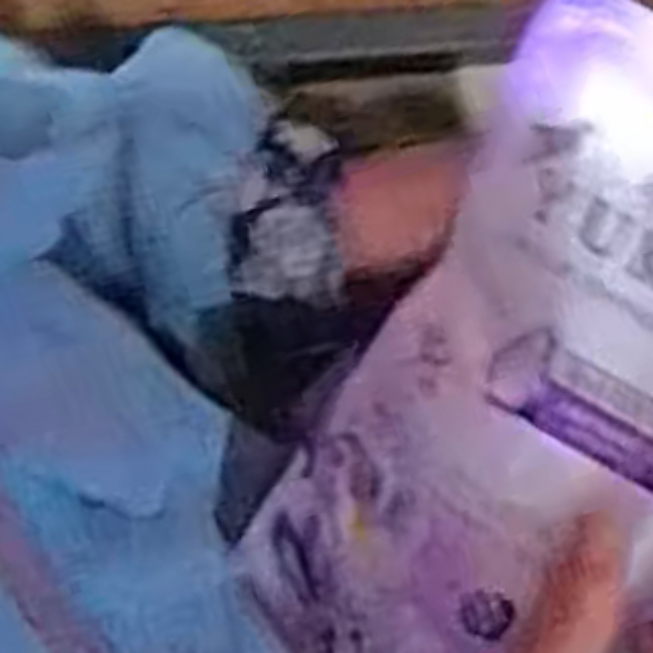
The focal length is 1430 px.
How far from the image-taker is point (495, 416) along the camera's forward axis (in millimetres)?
379

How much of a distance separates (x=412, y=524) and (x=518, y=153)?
0.104 m

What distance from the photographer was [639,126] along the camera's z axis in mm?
365

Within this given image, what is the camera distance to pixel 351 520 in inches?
15.78

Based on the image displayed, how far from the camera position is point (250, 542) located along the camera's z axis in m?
0.411

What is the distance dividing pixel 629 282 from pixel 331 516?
105 mm

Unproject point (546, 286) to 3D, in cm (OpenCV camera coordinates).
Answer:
(5.7, -1.0, 36.9)

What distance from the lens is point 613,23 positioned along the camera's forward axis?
36.4cm

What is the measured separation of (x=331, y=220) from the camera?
0.408m

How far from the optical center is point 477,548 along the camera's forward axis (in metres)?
0.386

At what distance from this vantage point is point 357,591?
40.2 centimetres

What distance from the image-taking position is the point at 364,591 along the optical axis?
1.317 feet

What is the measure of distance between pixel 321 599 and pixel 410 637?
2.7cm

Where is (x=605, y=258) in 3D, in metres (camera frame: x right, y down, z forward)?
(0.072, -0.017, 0.368)

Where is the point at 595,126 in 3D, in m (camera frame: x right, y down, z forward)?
(0.070, -0.052, 0.366)
